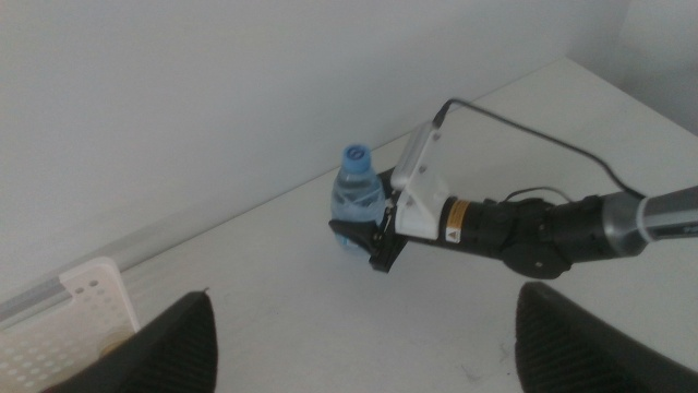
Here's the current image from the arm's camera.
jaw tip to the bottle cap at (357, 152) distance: 43.2cm
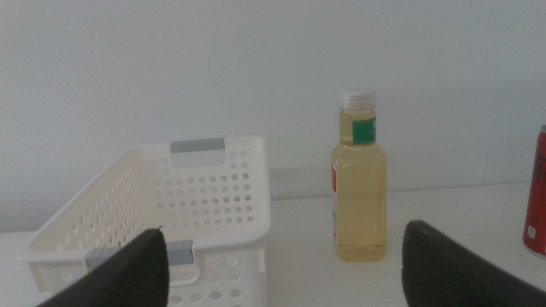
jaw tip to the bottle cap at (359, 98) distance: 30.7cm
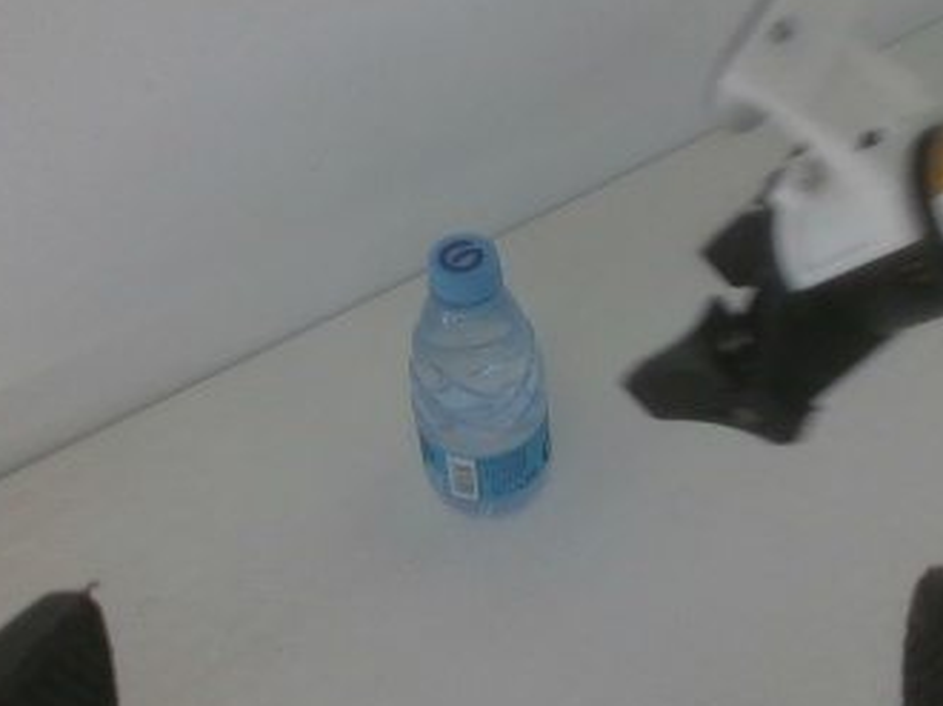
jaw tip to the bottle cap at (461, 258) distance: 43.8cm
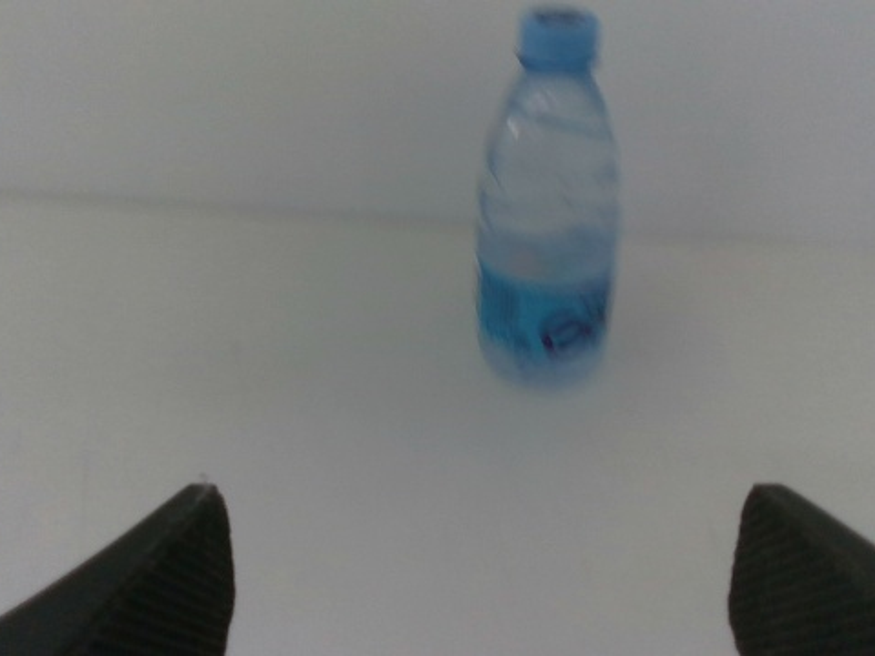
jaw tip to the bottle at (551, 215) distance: 25.8cm
